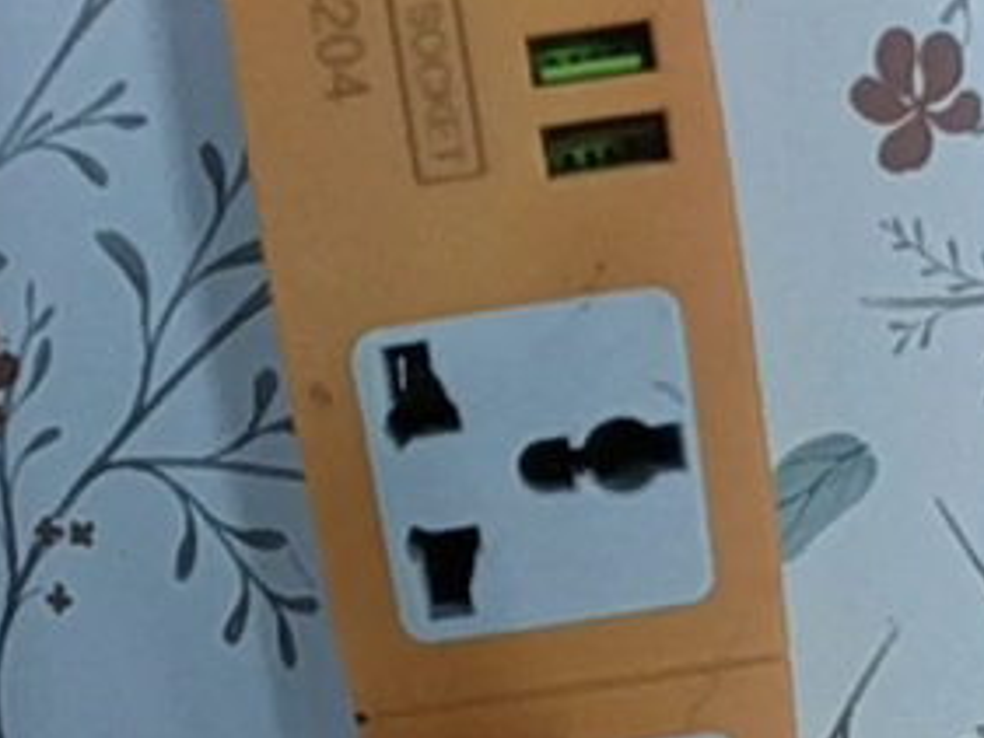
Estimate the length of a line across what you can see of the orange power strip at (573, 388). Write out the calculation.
Actual size ≈ 4.8 cm
Edge pixels: (298, 430), (755, 361)
Size in the image = √((755 − 298)² + (430 − 361)²) = 462 px
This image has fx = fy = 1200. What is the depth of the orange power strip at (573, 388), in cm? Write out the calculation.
Distance = focal length × actual size / size in the image = 1200 × 4.8 / 462 = 12.5 cm
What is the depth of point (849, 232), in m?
0.15
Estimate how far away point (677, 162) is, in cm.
11.8
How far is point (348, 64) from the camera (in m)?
0.12
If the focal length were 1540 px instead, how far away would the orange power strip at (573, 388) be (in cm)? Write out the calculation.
Distance = focal length × actual size / size in the image = 1540 × 4.8 / 462 = 16.0 cm
